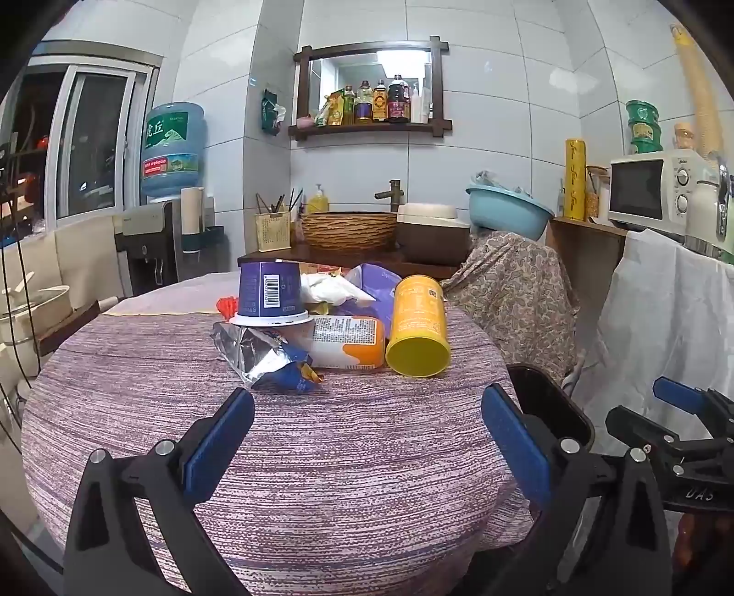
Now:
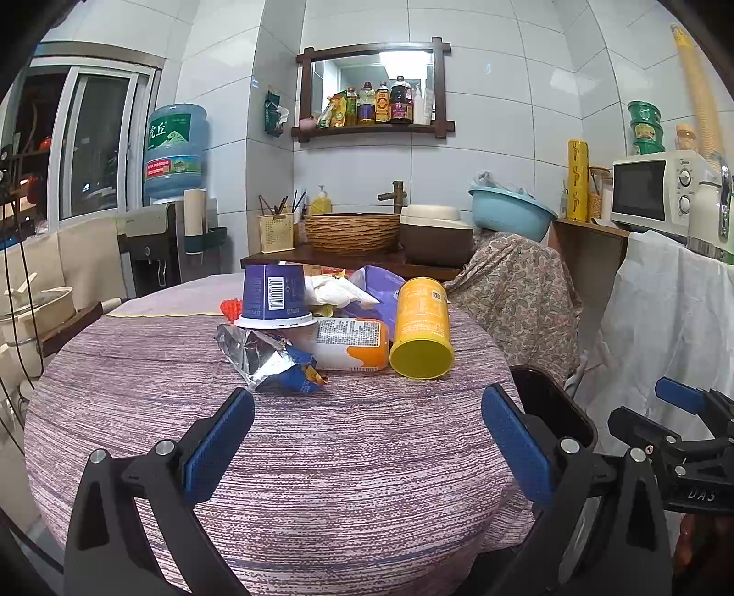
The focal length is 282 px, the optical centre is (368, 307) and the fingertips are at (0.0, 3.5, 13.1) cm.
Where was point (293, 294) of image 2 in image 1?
[289, 292]
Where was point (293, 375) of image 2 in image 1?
[289, 373]
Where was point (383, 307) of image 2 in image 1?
[380, 305]
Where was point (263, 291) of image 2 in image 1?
[258, 289]
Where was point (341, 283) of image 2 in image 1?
[337, 281]
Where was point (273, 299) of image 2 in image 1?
[269, 297]
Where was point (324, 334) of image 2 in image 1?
[319, 332]
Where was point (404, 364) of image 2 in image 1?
[400, 362]
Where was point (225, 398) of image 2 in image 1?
[222, 397]
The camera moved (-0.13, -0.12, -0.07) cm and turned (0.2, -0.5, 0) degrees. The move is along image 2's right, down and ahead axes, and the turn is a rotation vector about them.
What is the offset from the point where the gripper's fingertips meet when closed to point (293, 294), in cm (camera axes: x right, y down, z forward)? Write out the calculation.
In image 1: (289, 292)
Lens distortion: small
Without the rotation = (289, 292) rotated by (-0.2, 0.5, 0) degrees = (292, 293)
Disparity in x = 292 - 293 = -1 px, too small to triangulate
Estimated depth ≈ 27.3 cm
Right of the camera = (x - centre x) * depth / focal length = (293 - 368) * 27.3 / 282 = -7.3 cm
Down from the camera = (y - centre y) * depth / focal length = (294 - 307) * 27.3 / 282 = -1.3 cm
From the fingertips = (right, down, depth) - fingertips = (-7.3, -1.3, 27.3) - (0.0, 3.5, 13.1) = (-7.3, -4.8, 14.2) cm
Would closing now pinch that exact spot? no
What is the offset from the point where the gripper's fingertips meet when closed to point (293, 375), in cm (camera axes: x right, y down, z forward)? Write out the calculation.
In image 1: (289, 373)
Lens distortion: small
Without the rotation = (289, 373) rotated by (-0.2, 0.5, 0) degrees = (292, 374)
Disparity in x = 292 - 293 = -1 px, too small to triangulate
Estimated depth ≈ 25.6 cm
Right of the camera ≈ -7.1 cm
Down from the camera ≈ 6.4 cm
From the fingertips = (right, down, depth) - fingertips = (-7.1, 6.4, 25.6) - (0.0, 3.5, 13.1) = (-7.1, 2.9, 12.5) cm
Would closing now pinch that exact spot? no
